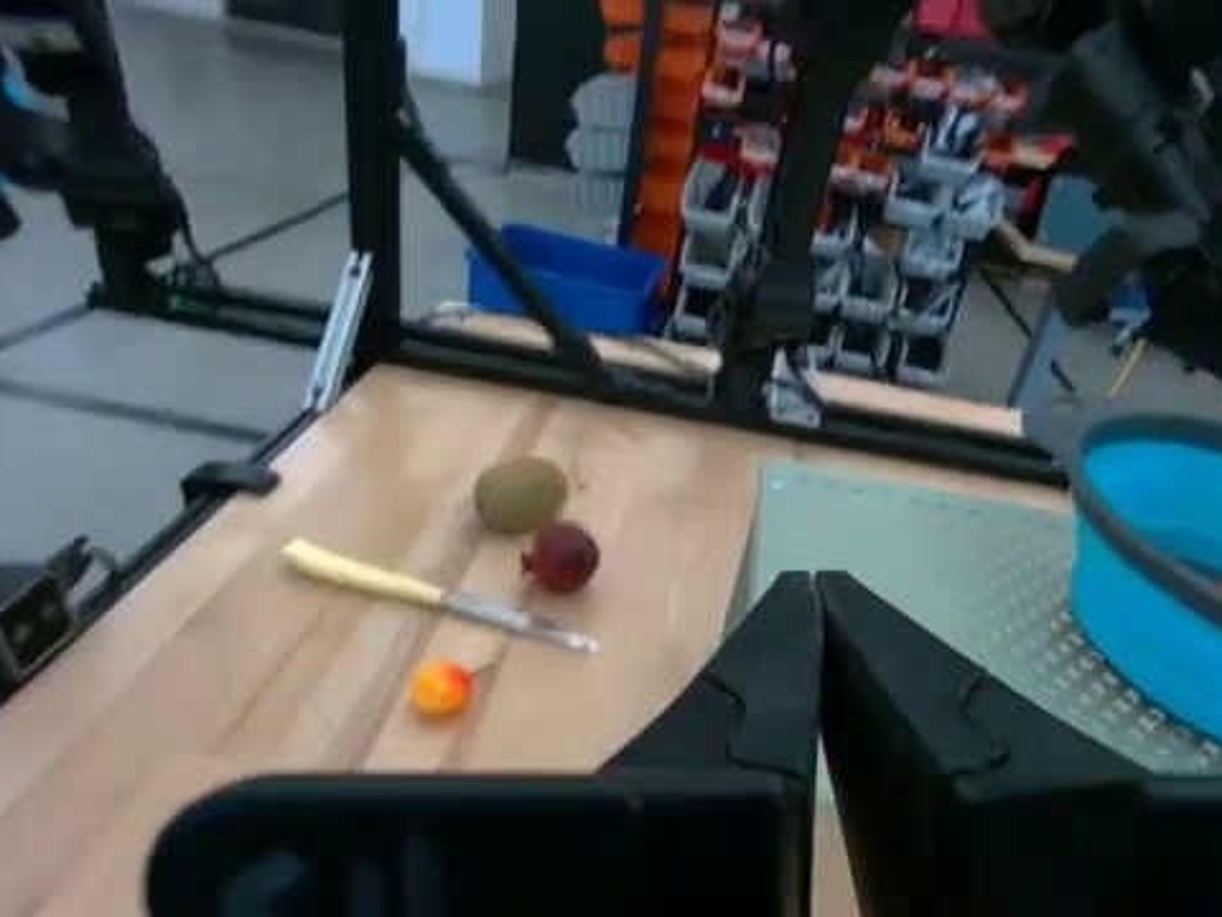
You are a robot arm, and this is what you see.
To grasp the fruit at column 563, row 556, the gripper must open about 4.7 cm.
